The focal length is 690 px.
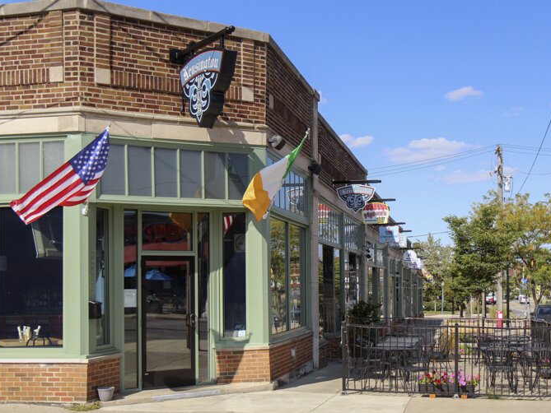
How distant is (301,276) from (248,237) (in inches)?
122

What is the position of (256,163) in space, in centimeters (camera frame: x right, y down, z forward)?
(-32, -73, 1163)

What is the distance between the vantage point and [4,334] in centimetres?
1026

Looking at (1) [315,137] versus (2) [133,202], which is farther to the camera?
(1) [315,137]

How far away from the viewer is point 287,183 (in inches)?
530

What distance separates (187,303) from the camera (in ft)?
37.1

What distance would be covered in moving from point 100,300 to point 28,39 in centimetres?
412

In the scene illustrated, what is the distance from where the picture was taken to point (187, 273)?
11358 mm

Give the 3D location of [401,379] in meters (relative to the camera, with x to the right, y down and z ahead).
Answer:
(2.22, 3.06, 12.17)

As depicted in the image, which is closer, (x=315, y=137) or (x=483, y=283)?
(x=315, y=137)

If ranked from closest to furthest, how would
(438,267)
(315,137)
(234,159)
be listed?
1. (234,159)
2. (315,137)
3. (438,267)

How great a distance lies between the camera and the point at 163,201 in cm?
1081

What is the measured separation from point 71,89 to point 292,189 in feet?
16.7

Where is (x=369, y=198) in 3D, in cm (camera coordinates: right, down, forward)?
(241, -20, 1772)

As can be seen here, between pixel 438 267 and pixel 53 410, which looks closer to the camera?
pixel 53 410

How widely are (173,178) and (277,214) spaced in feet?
7.63

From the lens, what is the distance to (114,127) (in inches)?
414

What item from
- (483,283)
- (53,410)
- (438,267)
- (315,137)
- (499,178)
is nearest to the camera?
(53,410)

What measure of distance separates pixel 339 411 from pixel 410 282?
3214 centimetres

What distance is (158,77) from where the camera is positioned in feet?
35.9

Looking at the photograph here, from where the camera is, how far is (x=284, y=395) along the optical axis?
1102 centimetres

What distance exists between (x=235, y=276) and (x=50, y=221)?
311 centimetres

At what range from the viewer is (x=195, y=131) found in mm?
11148
